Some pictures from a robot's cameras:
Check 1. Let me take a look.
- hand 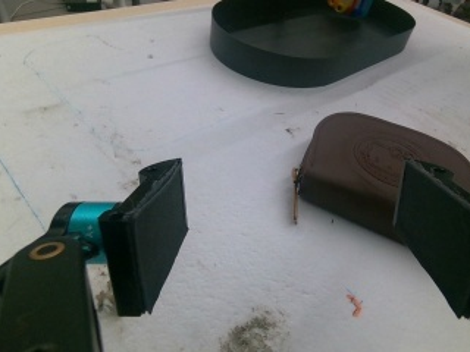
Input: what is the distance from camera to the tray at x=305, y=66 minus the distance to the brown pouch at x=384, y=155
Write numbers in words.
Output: Nine centimetres
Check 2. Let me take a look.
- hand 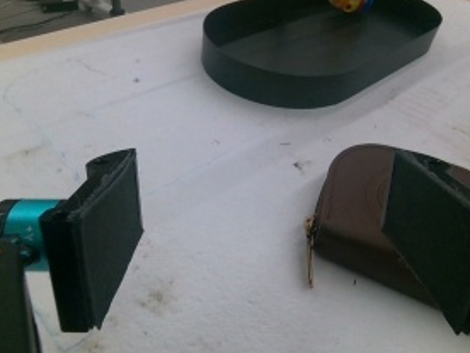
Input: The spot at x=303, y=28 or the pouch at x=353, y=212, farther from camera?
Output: The spot at x=303, y=28
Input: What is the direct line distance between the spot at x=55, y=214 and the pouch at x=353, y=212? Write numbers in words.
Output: Fifteen centimetres
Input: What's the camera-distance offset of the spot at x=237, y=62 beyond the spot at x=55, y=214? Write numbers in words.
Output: Twenty-two centimetres
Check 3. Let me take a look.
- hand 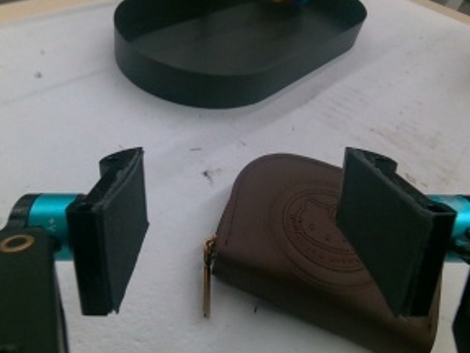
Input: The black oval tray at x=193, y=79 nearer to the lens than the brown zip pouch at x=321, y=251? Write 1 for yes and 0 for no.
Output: 0
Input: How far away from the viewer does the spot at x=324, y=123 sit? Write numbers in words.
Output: Twenty-eight centimetres
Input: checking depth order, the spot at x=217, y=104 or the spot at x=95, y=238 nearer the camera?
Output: The spot at x=95, y=238
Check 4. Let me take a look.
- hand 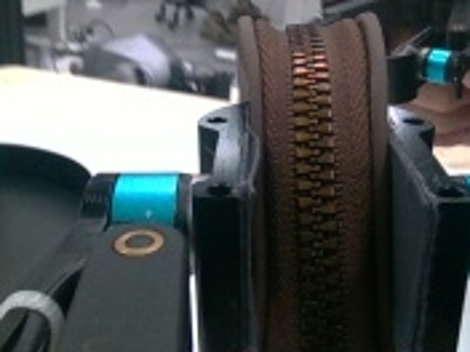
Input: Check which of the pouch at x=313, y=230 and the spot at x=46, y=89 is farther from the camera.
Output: The spot at x=46, y=89
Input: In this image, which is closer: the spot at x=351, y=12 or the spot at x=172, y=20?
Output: The spot at x=351, y=12
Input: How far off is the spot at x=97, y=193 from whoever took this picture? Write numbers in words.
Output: Ten centimetres
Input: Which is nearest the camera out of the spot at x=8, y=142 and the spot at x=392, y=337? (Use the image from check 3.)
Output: The spot at x=392, y=337
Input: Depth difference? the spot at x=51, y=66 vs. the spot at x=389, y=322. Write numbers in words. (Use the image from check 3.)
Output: Twelve centimetres
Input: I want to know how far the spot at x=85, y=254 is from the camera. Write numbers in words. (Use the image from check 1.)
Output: Eight centimetres
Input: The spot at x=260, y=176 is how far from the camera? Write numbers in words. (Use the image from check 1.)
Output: Twenty-one centimetres
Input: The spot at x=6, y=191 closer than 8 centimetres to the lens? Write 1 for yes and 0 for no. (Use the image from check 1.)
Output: 0
